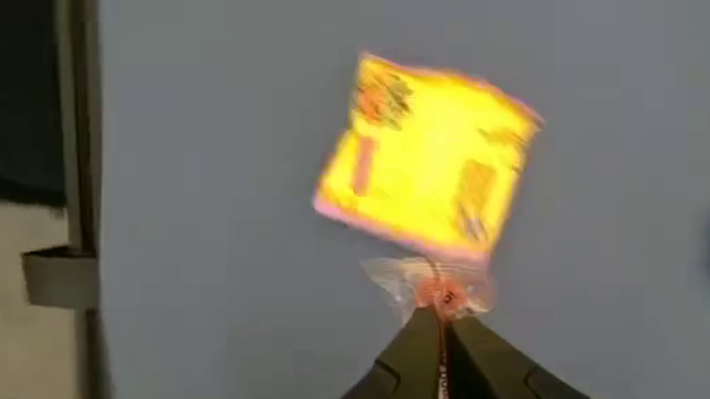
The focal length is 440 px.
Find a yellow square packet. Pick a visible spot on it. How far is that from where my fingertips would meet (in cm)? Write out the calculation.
Where the fingertips would meet: at (448, 323), depth ≈ 10.9 cm
Yellow square packet: at (419, 182), depth ≈ 18.2 cm
Forward = object depth - fingertip depth = 18.2 - 10.9 = 7.3 cm
Right of the fingertips ≈ -0.5 cm
Down from the fingertips ≈ -4.6 cm
Distance = √(forward² + right² + down²) = √(7.3² + (-0.5)² + (-4.6)²) = 8.6 cm
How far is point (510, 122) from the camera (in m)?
0.18
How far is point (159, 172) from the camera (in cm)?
19.2
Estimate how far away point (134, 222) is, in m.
0.20
